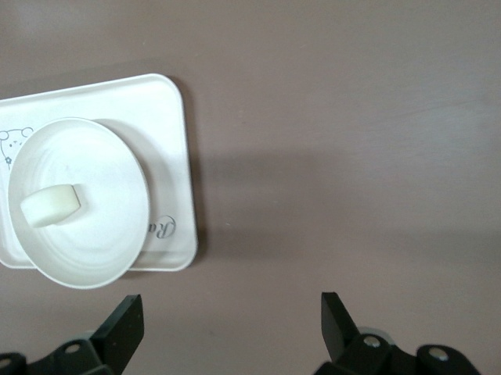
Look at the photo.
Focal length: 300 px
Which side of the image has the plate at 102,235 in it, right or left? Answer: Left
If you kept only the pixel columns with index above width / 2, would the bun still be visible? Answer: No
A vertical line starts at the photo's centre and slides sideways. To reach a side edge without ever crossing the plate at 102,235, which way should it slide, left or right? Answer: Right
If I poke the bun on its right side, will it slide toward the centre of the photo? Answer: No
